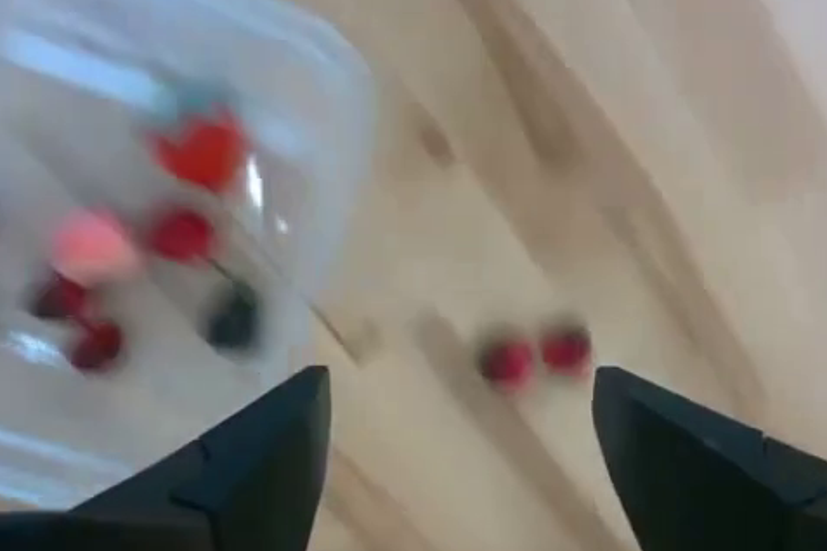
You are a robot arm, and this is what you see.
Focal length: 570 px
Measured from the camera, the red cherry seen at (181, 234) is 22.6 centimetres away.
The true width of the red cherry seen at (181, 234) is 2.5 centimetres.
